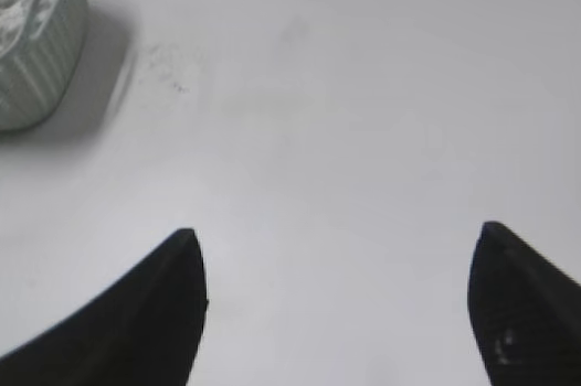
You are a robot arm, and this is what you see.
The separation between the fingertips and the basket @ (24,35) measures 11.3 in.
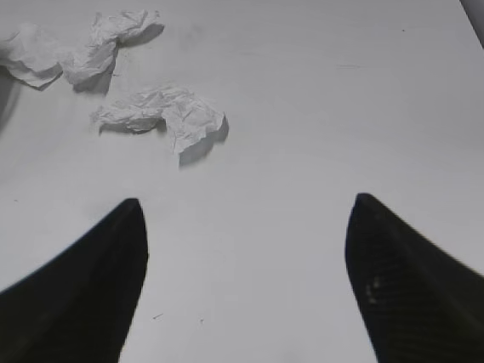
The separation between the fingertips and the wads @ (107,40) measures 15.3 in.
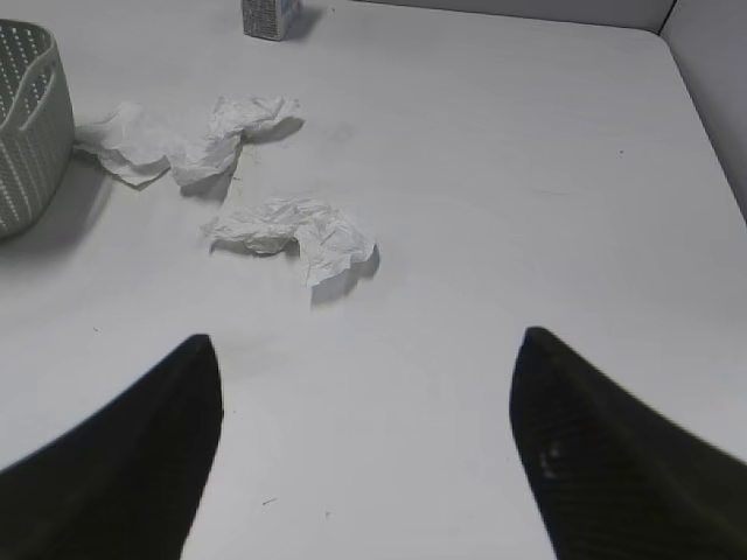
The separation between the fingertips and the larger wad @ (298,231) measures 11.1 in.
